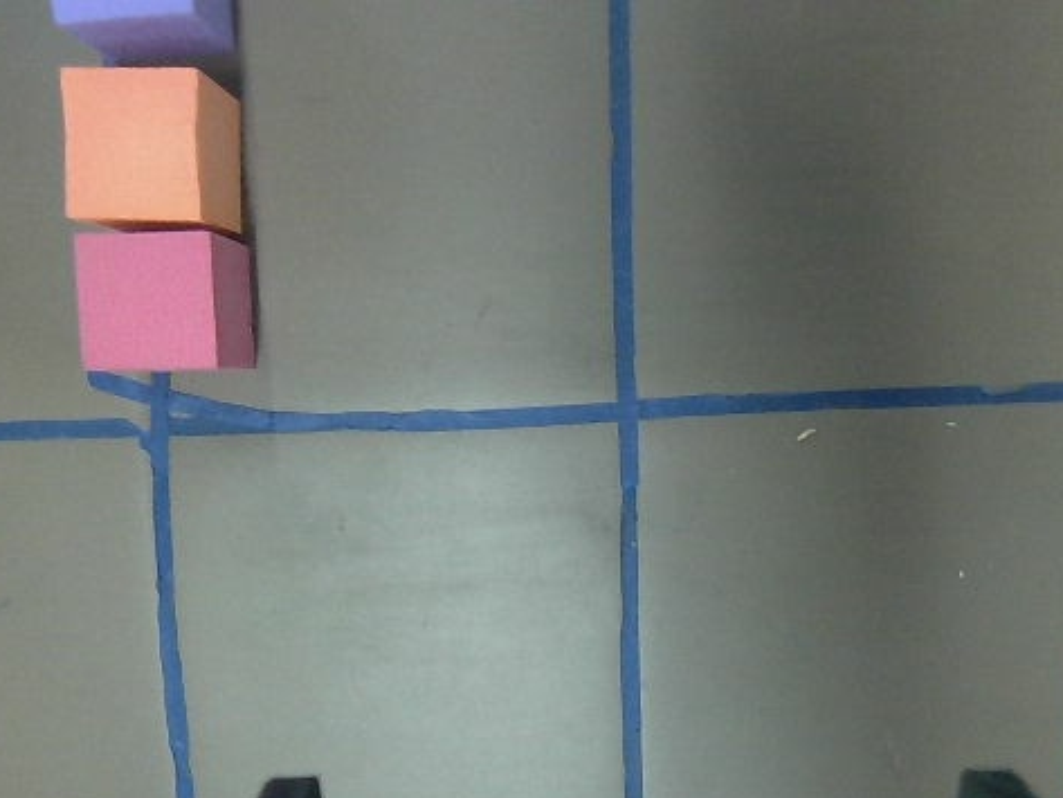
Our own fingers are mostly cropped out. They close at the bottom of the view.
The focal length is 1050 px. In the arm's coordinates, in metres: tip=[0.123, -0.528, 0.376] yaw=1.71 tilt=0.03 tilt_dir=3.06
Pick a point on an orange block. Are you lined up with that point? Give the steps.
Orange block: pixel (153, 133)
Spot straight below the gripper: (598, 485)
Error right in the image ~ -0.189 m
Error up in the image ~ 0.160 m
Image right, in the arm's axes = (cos(yaw), sin(yaw)) = (cos(1.71), sin(1.71)) = (-0.139, 0.990)
Image up, in the arm's axes = (-sin(yaw), cos(yaw)) = (-0.990, -0.139)
Move = error right * image right + error up * image up = -0.189 * (-0.139, 0.990) + 0.160 * (-0.990, -0.139) = (-0.132, -0.209) m
Goal = tip + move = (0.123, -0.528) + (-0.132, -0.209) = (-0.009, -0.737) m
Distance to move = sqrt((-0.132)**2 + (-0.209)**2) = 0.247 m
Lined up (within 0.02 m)? 0.247 >= 0.02, so no
